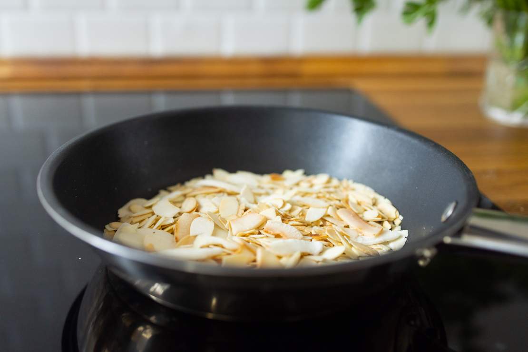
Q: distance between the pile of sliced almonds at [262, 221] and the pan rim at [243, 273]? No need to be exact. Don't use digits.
one hundred thirteen millimetres
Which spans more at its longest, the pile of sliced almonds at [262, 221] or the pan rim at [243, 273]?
the pan rim
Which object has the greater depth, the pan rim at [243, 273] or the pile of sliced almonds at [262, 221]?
the pile of sliced almonds
